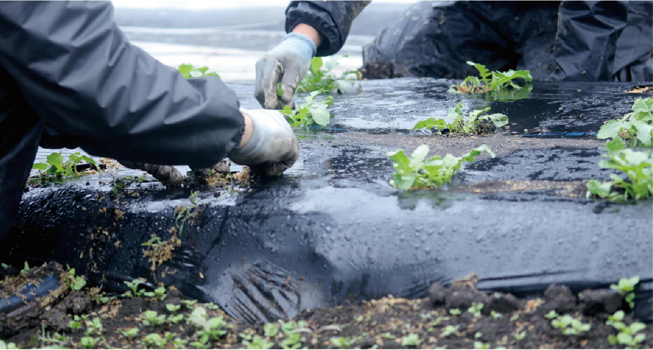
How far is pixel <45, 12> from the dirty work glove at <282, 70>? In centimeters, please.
65.0 cm.
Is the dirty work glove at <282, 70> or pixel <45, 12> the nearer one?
Pixel <45, 12>.
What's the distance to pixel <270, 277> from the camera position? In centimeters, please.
85.4 cm.
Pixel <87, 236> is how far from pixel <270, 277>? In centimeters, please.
27.0 cm.
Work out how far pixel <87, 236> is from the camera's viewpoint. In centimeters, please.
95.0 cm.
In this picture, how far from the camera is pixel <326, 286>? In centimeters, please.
83.2 cm.
